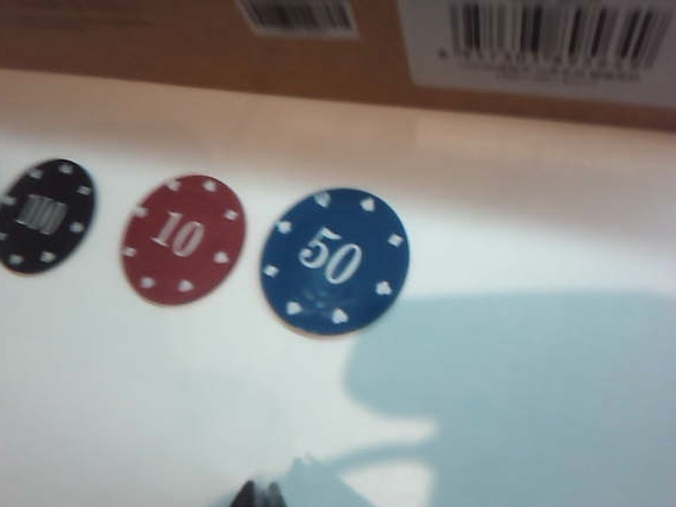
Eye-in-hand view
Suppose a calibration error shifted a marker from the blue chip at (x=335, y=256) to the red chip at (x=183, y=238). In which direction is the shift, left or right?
left
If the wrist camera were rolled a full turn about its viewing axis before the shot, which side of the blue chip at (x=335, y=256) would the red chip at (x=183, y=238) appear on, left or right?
left
